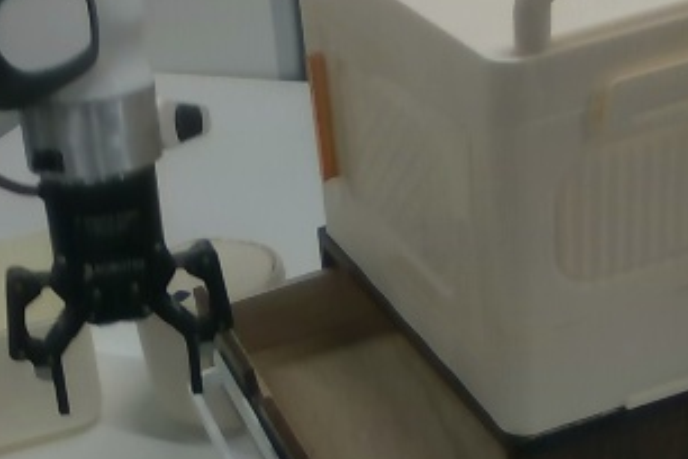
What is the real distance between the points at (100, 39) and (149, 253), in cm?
14.9
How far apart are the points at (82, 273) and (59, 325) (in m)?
0.041
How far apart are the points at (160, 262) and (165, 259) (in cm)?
0.3
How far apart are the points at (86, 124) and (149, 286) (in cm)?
12.3
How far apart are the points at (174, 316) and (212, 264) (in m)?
0.043
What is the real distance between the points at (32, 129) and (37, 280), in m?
0.105
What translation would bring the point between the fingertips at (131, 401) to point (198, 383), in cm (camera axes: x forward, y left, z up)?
-0.7, -4.7, 1.2
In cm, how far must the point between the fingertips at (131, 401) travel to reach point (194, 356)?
5.6
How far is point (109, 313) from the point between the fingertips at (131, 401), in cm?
7.1
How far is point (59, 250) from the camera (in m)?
0.880
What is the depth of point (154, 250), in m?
0.903
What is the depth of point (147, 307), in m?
0.907
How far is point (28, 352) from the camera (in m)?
0.909
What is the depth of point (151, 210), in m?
0.878
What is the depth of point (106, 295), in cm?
90.5
